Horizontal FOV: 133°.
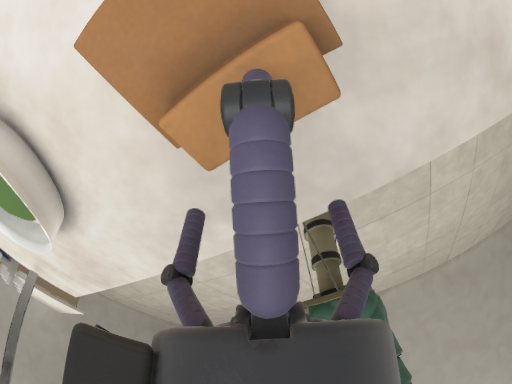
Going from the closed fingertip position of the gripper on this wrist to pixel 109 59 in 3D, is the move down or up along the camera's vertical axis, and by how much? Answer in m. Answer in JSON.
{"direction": "up", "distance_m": 0.079}

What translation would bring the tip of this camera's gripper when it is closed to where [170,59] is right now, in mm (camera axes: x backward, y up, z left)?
(20, 73, 58)

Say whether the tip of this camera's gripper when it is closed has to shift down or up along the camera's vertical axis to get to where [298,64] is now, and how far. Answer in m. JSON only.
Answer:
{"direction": "up", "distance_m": 0.055}

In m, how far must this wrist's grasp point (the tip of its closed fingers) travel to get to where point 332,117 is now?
0.167

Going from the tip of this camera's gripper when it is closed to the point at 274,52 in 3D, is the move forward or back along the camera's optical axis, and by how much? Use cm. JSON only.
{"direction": "back", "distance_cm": 4.0}

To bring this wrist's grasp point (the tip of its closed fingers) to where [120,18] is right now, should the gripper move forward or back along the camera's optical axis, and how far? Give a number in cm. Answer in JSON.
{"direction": "back", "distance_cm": 4.5}

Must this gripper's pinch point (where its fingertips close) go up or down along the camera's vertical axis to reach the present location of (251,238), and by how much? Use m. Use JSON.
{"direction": "down", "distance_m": 0.018}

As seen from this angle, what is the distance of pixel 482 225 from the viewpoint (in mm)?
2226

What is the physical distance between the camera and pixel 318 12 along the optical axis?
0.094 meters

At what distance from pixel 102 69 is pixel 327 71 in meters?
0.144

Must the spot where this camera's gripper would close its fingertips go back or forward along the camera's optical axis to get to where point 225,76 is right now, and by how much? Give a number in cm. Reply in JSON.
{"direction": "back", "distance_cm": 3.2}

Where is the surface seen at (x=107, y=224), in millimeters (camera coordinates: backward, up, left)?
(-396, -70, 319)

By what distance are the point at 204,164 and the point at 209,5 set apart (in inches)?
3.95

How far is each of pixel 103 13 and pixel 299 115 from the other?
0.143 metres

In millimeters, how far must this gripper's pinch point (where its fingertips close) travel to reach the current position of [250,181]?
92

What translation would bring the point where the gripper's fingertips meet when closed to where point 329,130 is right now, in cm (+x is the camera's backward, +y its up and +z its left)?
(-12.8, 6.9, -8.8)

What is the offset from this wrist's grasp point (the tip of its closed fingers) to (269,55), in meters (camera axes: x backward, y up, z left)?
(0.039, 0.058, -0.002)

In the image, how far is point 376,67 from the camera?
0.650ft

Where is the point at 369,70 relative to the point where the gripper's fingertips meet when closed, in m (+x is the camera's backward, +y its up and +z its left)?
(-0.069, 0.130, -0.125)

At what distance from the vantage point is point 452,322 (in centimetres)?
227.5
